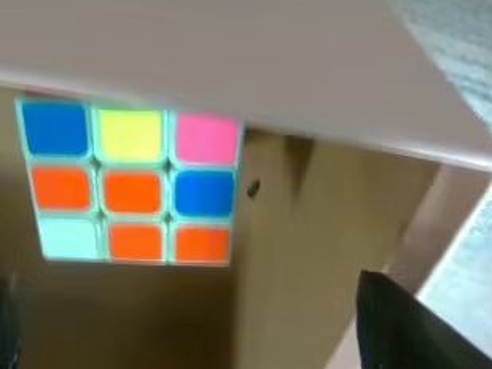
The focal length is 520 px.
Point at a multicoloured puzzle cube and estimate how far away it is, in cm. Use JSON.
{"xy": [134, 169], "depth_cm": 13.4}
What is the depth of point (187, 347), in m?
0.249
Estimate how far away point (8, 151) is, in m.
0.204
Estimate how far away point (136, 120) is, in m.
0.126
